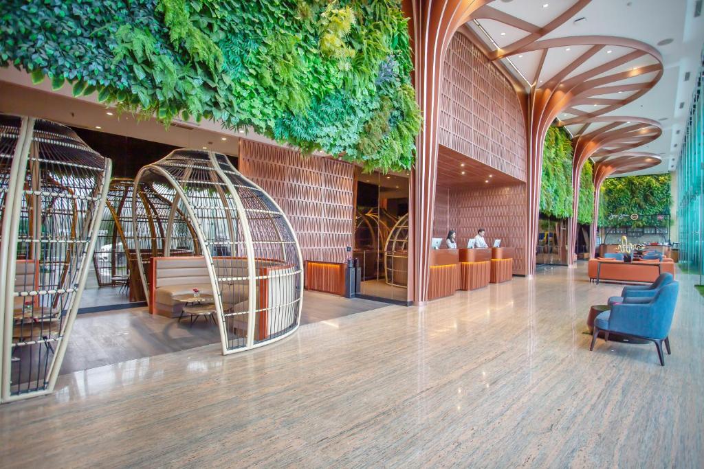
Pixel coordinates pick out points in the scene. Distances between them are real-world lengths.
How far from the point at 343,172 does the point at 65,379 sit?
870 centimetres

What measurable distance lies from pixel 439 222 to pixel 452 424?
42.5 ft

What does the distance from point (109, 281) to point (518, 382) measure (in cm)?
1043

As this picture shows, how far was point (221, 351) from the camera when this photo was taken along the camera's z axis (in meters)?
4.80

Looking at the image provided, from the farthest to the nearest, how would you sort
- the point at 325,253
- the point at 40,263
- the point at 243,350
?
the point at 325,253 → the point at 40,263 → the point at 243,350

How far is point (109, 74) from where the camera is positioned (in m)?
3.69

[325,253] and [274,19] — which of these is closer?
[274,19]

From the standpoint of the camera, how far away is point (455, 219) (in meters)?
16.1

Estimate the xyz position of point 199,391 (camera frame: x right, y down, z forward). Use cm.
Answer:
(-146, 151, 357)

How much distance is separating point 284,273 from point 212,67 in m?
2.81

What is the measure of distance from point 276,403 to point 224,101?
347 cm

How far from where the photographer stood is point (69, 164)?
3775mm

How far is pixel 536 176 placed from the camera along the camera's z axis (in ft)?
48.4

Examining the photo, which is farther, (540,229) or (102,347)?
(540,229)

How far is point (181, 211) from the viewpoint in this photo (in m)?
9.20

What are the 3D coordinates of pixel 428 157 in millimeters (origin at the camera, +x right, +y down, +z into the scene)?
(1673, -1681, 8156)

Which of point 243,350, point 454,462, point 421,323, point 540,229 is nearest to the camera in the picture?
point 454,462

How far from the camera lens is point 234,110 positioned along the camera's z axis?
4668 mm

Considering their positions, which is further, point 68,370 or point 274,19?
point 274,19

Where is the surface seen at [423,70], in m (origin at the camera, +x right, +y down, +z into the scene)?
(1.51, -3.49, 7.94)

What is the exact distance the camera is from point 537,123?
14336 mm

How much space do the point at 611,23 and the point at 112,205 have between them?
44.2ft

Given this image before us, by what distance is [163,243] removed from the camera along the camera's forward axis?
29.9 ft
